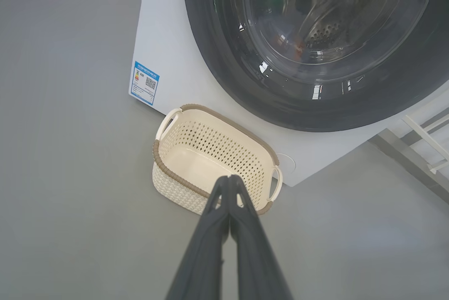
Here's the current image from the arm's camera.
**Question:** Compared with the basket @ (206, 149), is the washing machine @ (313, 69) on the right or the left in the picture?
**Answer:** right

**Question:** Assess: is the small blue label sticker narrow enough for a finger spread of 30 millimetres?
**Answer:** no

**Question:** which way does the washing machine @ (313, 69) need to move to get to the small blue label sticker? left or right?
**Answer:** left

**Question:** To get the small blue label sticker onto the basket @ (206, 149), is the required image direction down or up?
**Answer:** down

**Question:** Looking from the basket @ (206, 149) in the image, is the washing machine @ (313, 69) up or down?
**Answer:** up

